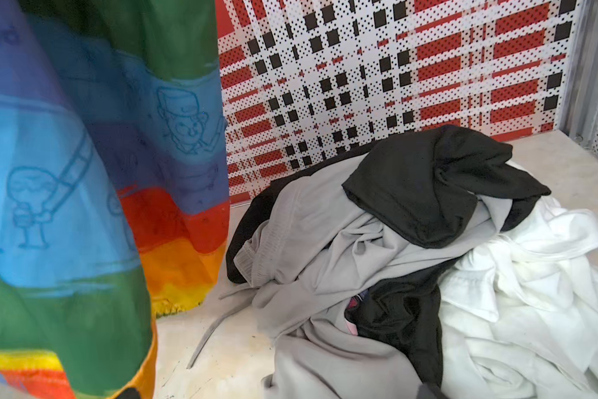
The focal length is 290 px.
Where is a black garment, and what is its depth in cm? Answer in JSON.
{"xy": [414, 180], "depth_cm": 29.5}
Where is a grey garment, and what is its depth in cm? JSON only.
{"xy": [342, 385], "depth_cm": 25.5}
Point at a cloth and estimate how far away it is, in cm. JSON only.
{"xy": [554, 355], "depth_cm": 23.4}
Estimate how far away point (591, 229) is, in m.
0.265
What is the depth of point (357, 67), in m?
0.533
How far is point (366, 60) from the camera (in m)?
0.524
